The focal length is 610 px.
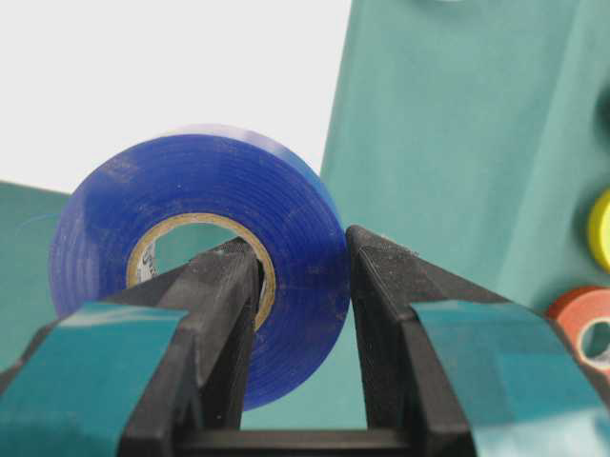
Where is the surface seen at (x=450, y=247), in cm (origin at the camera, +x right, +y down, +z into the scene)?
(10.8, 1.6, 42.3)

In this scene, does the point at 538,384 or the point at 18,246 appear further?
the point at 18,246

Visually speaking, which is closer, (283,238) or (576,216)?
(283,238)

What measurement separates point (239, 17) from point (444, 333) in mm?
353

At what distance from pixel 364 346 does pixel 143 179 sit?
0.063 m

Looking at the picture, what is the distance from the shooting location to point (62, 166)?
16.00 inches

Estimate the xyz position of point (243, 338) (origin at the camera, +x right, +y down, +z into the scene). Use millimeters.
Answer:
(-11, 25, 133)

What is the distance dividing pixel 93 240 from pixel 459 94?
0.328 metres

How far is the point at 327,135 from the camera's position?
0.415m

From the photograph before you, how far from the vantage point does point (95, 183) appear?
14.0 cm

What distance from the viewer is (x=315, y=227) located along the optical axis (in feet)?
0.480

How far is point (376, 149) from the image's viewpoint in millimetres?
416

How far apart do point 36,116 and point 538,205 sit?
1.141ft

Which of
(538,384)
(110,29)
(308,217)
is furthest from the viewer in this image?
(110,29)

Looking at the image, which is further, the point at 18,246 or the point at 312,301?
the point at 18,246

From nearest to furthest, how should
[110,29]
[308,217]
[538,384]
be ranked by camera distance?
[538,384] < [308,217] < [110,29]

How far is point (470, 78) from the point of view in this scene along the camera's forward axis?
414 mm

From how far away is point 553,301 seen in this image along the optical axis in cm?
42.8

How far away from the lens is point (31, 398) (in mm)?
76

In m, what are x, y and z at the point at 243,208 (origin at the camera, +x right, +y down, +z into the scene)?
(-0.012, -0.004, 0.144)

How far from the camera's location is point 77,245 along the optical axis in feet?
0.473

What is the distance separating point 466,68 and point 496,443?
381 mm

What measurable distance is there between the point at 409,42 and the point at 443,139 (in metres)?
0.070
